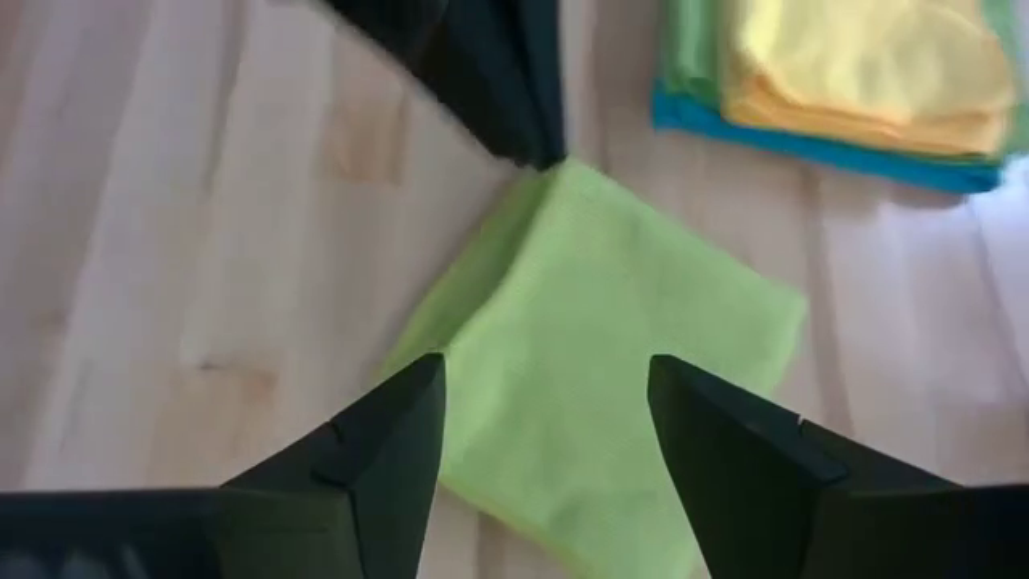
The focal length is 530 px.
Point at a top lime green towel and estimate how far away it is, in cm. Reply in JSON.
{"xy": [584, 287], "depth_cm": 25.2}
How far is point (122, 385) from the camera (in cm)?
21.5
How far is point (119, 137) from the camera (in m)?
0.243
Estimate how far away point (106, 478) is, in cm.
20.6
